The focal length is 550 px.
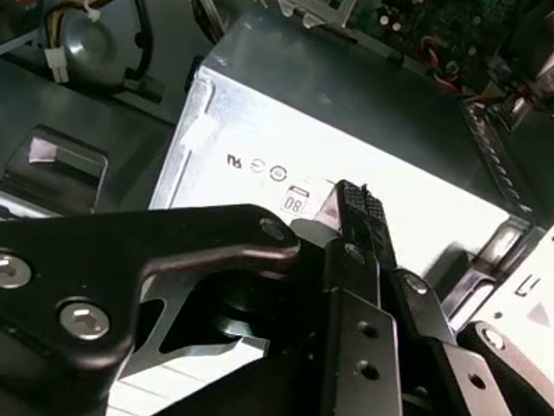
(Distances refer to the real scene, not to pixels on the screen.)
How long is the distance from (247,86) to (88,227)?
11.7 cm

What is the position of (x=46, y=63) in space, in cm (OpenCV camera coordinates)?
(-13.7, -8.6, 34.8)

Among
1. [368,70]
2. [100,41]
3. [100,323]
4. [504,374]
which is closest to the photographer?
[100,323]

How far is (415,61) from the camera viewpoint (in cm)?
33.0

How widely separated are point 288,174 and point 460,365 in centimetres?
12.9

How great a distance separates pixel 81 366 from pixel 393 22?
0.284 m

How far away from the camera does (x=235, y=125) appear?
0.672 feet

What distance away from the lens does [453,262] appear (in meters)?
0.222

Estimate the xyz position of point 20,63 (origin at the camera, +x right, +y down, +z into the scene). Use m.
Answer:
(-0.154, -0.086, 0.351)

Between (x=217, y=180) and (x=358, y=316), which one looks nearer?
(x=358, y=316)

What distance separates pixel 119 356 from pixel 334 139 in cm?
14.5

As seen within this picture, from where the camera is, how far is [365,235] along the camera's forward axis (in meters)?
0.142

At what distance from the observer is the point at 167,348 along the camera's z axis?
0.102m

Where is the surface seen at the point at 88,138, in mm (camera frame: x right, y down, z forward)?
(-105, -38, 320)

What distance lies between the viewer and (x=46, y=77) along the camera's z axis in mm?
352

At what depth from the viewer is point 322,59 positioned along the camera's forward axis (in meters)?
0.266

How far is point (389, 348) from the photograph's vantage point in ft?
0.293

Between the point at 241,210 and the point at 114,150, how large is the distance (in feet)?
0.715

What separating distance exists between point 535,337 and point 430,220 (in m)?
0.289

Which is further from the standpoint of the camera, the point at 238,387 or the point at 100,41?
the point at 100,41

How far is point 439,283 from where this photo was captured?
22.7cm

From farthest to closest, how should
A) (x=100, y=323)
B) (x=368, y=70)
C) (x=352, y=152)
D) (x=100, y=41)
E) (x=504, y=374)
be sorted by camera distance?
(x=100, y=41) → (x=368, y=70) → (x=352, y=152) → (x=504, y=374) → (x=100, y=323)

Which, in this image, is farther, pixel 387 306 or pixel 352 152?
pixel 352 152
